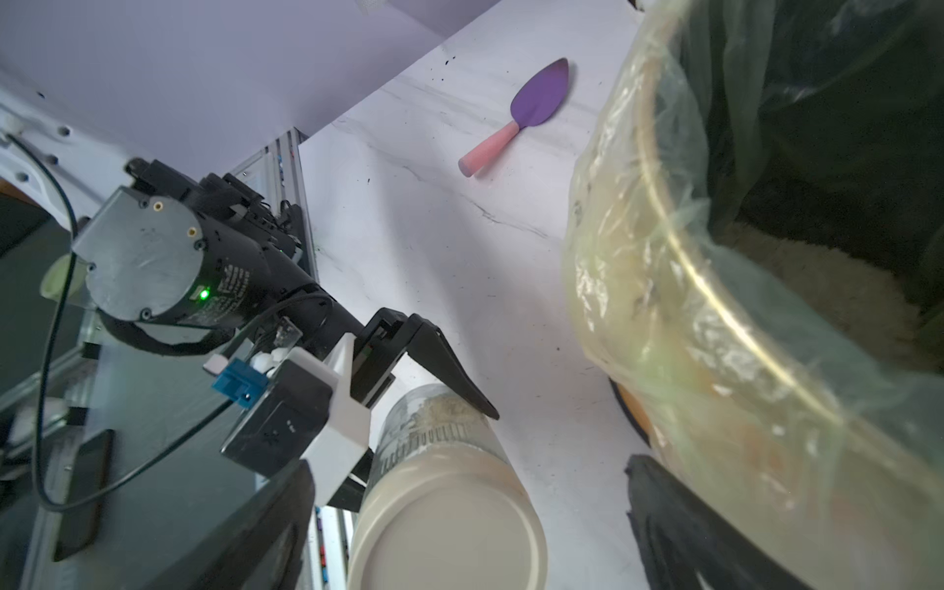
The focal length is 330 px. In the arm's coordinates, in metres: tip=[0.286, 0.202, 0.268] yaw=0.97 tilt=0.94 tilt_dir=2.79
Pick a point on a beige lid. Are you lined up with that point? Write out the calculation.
Beige lid: pixel (450, 529)
Spot straight below the gripper: (501, 471)
Error right in the picture: about -0.020 m
Error up in the picture: about -0.019 m
Picture right, in the arm's axes = (cos(yaw), sin(yaw)) = (cos(0.97), sin(0.97)) = (0.565, 0.825)
Picture up, in the arm's axes = (-sin(yaw), cos(yaw)) = (-0.825, 0.565)
Move = error right * picture right + error up * picture up = -0.020 * (0.565, 0.825) + (-0.019) * (-0.825, 0.565) = (0.004, -0.027) m
Target = tip + move = (0.286, 0.202) + (0.004, -0.027) = (0.290, 0.175) m
Distance to move = sqrt(0.004^2 + (-0.027)^2) = 0.027 m
Lined up (within 0.02 m)? 0.027 >= 0.02, so no
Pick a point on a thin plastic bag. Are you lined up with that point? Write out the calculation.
Thin plastic bag: pixel (801, 435)
Spot straight below the gripper: (501, 471)
Error right in the picture: about 0.074 m
Error up in the picture: about 0.010 m
Picture right, in the arm's axes = (cos(yaw), sin(yaw)) = (cos(0.97), sin(0.97)) = (0.565, 0.825)
Picture up, in the arm's axes = (-sin(yaw), cos(yaw)) = (-0.825, 0.565)
Move = error right * picture right + error up * picture up = 0.074 * (0.565, 0.825) + 0.010 * (-0.825, 0.565) = (0.034, 0.067) m
Target = tip + move = (0.286, 0.202) + (0.034, 0.067) = (0.320, 0.269) m
Distance to move = sqrt(0.034^2 + 0.067^2) = 0.075 m
Lined up (within 0.02 m)? 0.075 >= 0.02, so no
